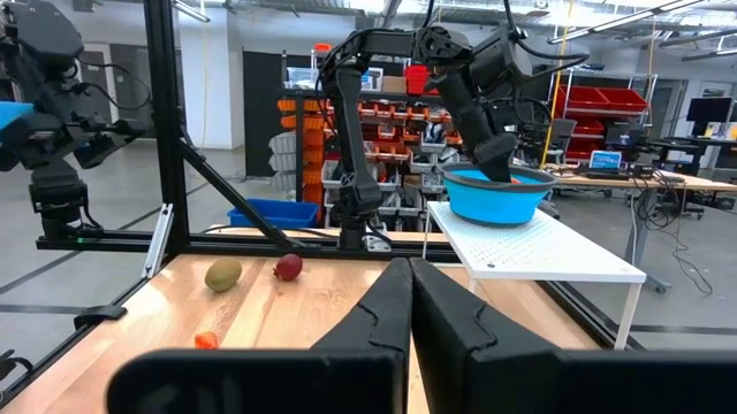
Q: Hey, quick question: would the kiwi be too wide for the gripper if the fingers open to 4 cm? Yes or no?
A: Yes
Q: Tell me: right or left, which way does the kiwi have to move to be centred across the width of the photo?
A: right
